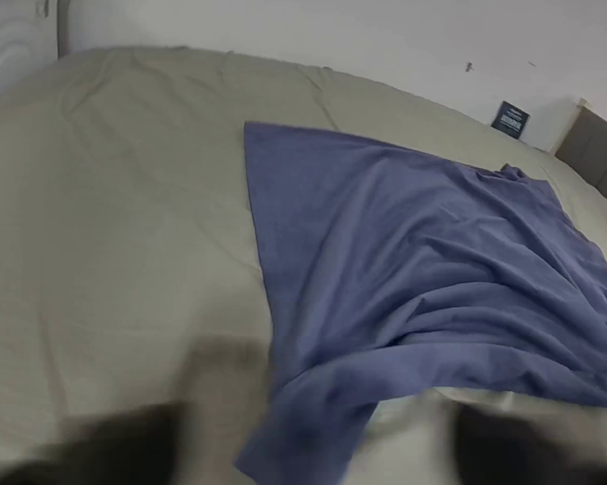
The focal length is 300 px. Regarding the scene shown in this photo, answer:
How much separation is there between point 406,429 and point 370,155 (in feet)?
1.15

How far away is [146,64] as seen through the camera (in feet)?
2.04

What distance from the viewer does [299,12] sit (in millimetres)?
861

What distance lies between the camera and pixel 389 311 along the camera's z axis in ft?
0.75

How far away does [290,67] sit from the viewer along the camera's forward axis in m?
0.80

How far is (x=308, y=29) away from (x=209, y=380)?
1114 mm

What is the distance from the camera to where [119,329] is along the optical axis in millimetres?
177

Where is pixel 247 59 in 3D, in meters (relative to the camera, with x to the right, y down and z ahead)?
(-0.170, -0.555, 0.801)

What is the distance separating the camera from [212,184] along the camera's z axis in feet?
0.99

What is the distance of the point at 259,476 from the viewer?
0.13 meters

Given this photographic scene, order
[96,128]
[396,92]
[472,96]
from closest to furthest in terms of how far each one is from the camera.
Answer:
1. [96,128]
2. [396,92]
3. [472,96]

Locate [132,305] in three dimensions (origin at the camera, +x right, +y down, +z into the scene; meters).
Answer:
(-0.123, 0.043, 0.191)

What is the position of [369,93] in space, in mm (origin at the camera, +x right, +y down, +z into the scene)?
(176, -412, 753)

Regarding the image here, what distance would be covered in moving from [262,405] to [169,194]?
0.21m

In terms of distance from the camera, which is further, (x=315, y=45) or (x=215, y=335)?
(x=315, y=45)

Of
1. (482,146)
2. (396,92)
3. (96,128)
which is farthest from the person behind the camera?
(396,92)

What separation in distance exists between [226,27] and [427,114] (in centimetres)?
75.1

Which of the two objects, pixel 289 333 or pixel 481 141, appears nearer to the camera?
pixel 289 333

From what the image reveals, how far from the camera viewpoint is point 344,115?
1.779 ft

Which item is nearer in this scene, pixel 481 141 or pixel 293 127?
pixel 293 127

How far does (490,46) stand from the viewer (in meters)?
0.88

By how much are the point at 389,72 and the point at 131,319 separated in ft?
3.80

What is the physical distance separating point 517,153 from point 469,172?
546mm
